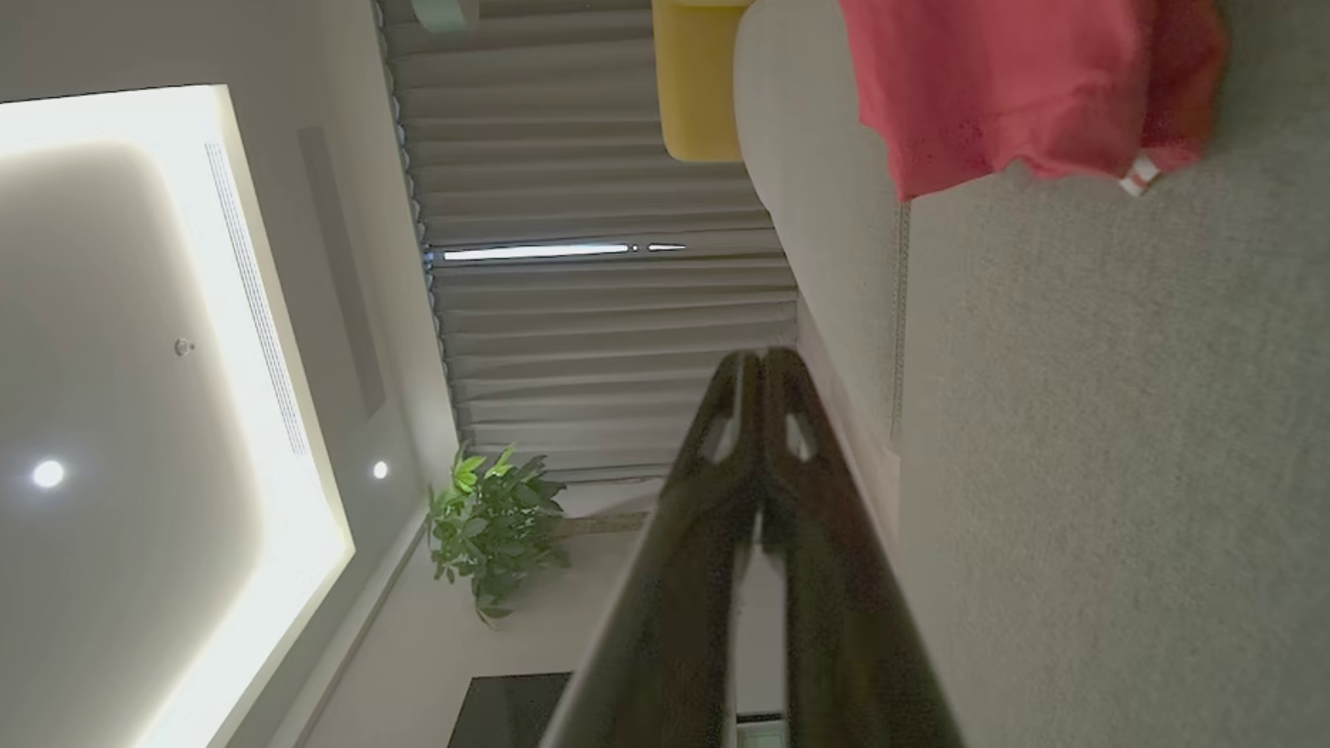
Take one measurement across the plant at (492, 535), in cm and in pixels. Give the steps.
Physical size: about 55.8 cm
Edge pixels: (433, 539), (552, 532)
Size in pixels = sqrt((552 - 433)^2 + (539 - 532)^2) = 119 px
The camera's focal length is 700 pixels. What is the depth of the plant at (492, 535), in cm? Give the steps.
Distance = focal length * physical size / size in pixels = 700 * 55.8 / 119 = 328.2 cm
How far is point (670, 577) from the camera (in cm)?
6.6
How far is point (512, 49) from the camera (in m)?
3.429
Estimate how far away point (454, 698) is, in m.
2.855
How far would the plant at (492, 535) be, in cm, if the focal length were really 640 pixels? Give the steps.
Distance = focal length * physical size / size in pixels = 640 * 55.8 / 119 = 300.1 cm
